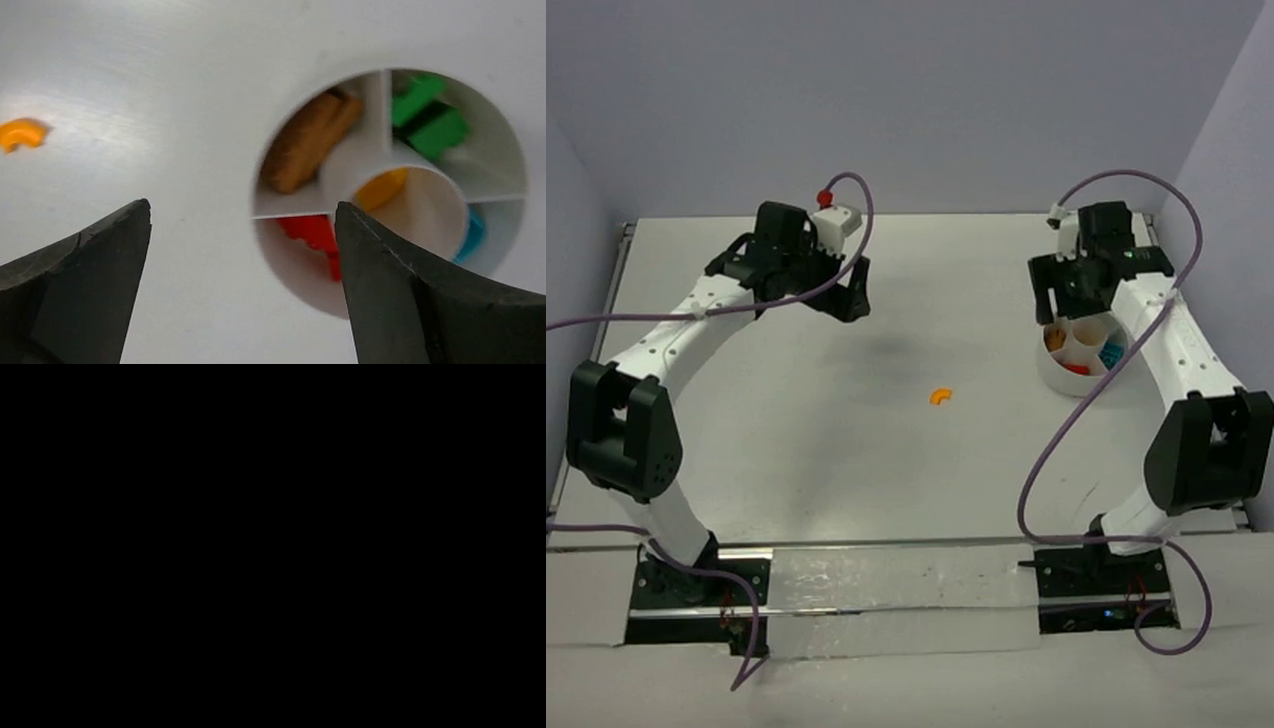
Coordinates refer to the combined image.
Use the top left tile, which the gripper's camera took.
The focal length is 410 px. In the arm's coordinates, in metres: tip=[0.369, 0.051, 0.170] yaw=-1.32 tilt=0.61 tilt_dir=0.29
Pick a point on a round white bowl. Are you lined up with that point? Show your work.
Round white bowl: at (426, 214)
Going straight down, the gripper lands at: (256, 127)
Offset right in the picture ≈ 0.094 m
Offset up in the picture ≈ -0.030 m
Picture right, in the arm's axes = (cos(yaw), sin(yaw)) = (cos(-1.32), sin(-1.32)) = (0.248, -0.969)
Picture up, in the arm's axes = (-sin(yaw), cos(yaw)) = (0.969, 0.248)
Move = offset right × picture right + offset up × picture up = 0.094 × (0.248, -0.969) + (-0.030) × (0.969, 0.248) = (-0.006, -0.099) m
Goal = tip + move = (0.369, 0.051) + (-0.006, -0.099) = (0.363, -0.048) m
Length of the move = √((-0.006)² + (-0.099)²) = 0.099 m
Lined up (within 0.02 m)? 0.099 ≥ 0.02, so no
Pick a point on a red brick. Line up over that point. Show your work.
Red brick: at (311, 230)
Going straight down, the gripper lands at: (256, 127)
Offset right in the picture ≈ 0.036 m
Offset up in the picture ≈ -0.054 m
Picture right, in the arm's axes = (cos(yaw), sin(yaw)) = (cos(-1.32), sin(-1.32)) = (0.248, -0.969)
Picture up, in the arm's axes = (-sin(yaw), cos(yaw)) = (0.969, 0.248)
Move = offset right × picture right + offset up × picture up = 0.036 × (0.248, -0.969) + (-0.054) × (0.969, 0.248) = (-0.043, -0.048) m
Goal = tip + move = (0.369, 0.051) + (-0.043, -0.048) = (0.326, 0.003) m
Length of the move = √((-0.043)² + (-0.048)²) = 0.064 m
Lined up to begin with (within 0.02 m)? 0.064 ≥ 0.02, so no
